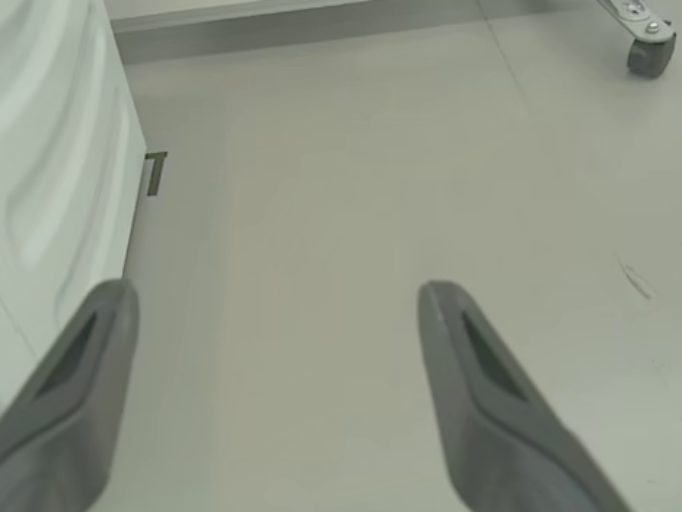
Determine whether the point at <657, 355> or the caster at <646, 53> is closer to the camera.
the point at <657, 355>

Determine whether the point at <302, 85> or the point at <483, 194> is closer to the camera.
the point at <483, 194>

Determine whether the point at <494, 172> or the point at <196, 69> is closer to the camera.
the point at <494, 172>

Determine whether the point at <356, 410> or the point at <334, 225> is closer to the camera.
the point at <356, 410>

